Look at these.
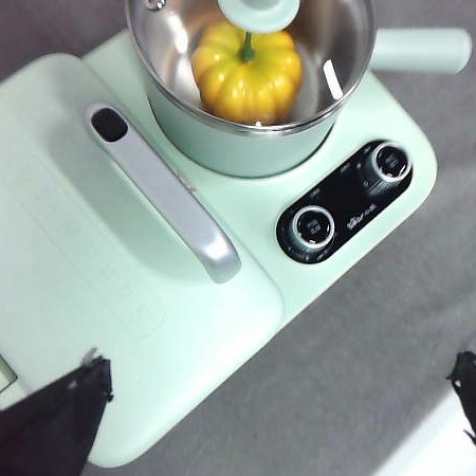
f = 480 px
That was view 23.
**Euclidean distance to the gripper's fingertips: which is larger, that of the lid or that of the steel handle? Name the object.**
the lid

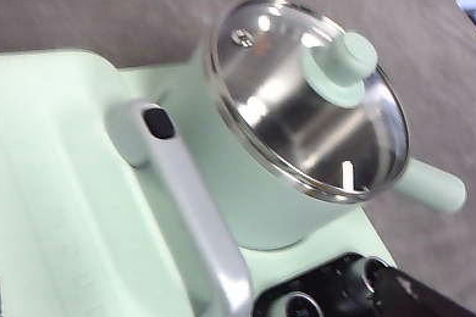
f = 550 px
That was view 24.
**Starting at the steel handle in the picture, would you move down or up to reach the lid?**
up

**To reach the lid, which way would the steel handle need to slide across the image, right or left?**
right

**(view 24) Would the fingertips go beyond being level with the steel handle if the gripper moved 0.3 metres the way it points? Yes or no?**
yes

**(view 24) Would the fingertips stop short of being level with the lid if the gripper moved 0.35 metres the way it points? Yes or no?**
no

